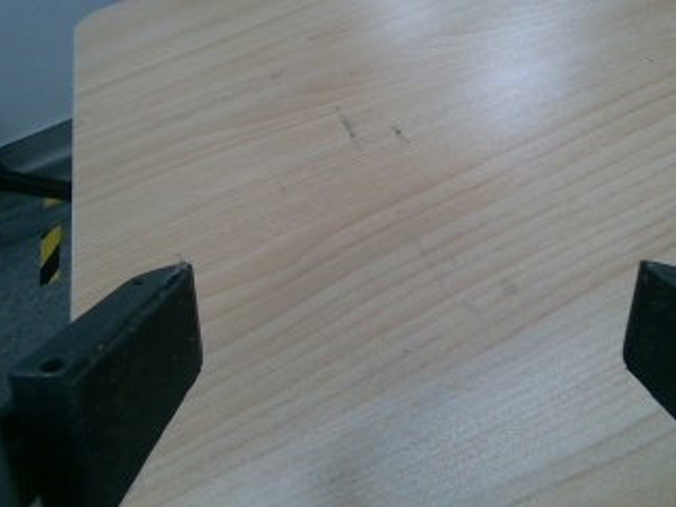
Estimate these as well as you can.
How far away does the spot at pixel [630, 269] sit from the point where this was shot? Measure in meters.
0.159 meters
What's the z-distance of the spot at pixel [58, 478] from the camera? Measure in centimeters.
6.4 centimeters
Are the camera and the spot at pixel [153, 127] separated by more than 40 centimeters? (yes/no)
No
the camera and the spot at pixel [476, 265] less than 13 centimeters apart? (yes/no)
No
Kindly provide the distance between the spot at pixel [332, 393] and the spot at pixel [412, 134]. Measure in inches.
5.2 inches
